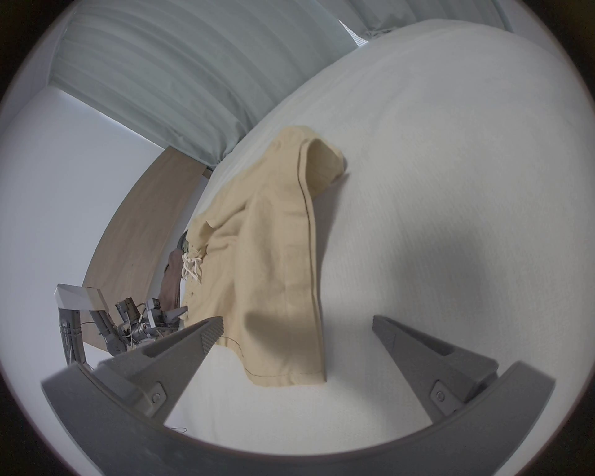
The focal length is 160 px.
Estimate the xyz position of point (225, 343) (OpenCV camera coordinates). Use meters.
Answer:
(-0.093, 0.135, 0.176)

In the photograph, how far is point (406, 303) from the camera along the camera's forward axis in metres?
0.081

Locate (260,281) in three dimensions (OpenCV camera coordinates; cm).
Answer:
(-2.8, 3.3, 11.9)

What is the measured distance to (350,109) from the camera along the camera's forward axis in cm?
21.3

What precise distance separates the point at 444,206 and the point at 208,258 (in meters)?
0.418

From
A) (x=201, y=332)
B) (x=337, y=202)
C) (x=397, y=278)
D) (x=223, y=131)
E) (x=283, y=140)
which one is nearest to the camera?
(x=201, y=332)

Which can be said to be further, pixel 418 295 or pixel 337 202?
pixel 337 202

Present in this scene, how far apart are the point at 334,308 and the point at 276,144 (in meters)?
0.302

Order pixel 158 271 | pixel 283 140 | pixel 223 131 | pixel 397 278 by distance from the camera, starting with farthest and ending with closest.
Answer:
pixel 223 131 → pixel 158 271 → pixel 283 140 → pixel 397 278

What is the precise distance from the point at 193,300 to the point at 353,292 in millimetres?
369

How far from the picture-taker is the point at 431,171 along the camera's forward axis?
3.74 inches

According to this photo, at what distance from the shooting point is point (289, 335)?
11.1 cm

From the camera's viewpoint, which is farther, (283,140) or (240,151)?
(240,151)

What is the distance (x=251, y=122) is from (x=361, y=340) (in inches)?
51.28

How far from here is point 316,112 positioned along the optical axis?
305mm

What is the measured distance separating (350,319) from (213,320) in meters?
0.089

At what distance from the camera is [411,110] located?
12.7 cm

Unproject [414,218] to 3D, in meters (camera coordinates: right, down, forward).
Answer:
(0.081, -0.014, 0.096)

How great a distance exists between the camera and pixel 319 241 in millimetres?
148

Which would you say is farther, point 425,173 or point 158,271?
point 158,271

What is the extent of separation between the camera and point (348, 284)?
0.113m

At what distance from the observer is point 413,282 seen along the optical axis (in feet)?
0.270

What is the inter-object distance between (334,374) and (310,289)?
64mm
